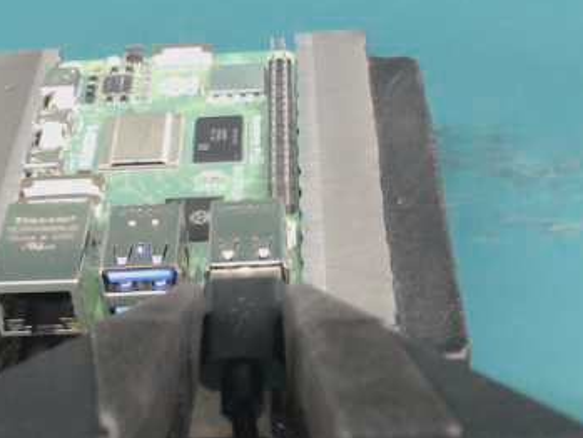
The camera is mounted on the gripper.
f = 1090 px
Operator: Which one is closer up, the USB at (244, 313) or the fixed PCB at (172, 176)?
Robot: The USB.
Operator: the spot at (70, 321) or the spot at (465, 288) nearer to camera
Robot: The spot at (70, 321).
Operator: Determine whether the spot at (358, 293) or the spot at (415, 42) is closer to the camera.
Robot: The spot at (358, 293).
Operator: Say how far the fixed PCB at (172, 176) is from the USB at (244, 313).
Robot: 7.2 centimetres.
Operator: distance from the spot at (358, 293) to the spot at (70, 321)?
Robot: 5.2 centimetres.
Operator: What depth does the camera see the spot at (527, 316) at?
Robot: 26.9 centimetres.
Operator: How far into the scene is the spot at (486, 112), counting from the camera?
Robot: 34.0 centimetres.
